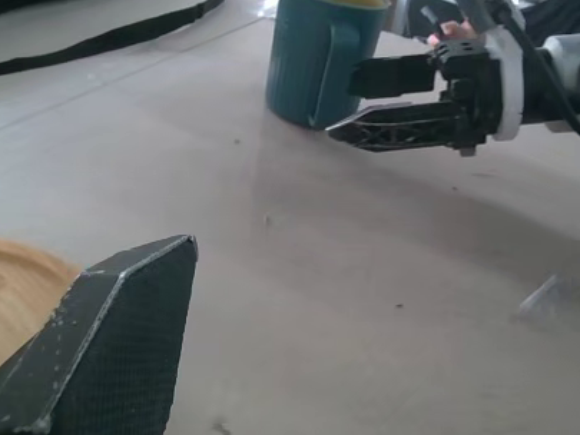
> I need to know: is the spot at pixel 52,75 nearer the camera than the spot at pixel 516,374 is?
no
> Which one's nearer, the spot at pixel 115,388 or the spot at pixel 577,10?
spot at pixel 115,388
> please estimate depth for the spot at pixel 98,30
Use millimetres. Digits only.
482
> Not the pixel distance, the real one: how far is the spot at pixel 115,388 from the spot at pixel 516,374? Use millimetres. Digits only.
228
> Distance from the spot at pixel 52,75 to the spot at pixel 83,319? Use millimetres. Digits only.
410
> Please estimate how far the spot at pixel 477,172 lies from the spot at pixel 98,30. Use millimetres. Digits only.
328
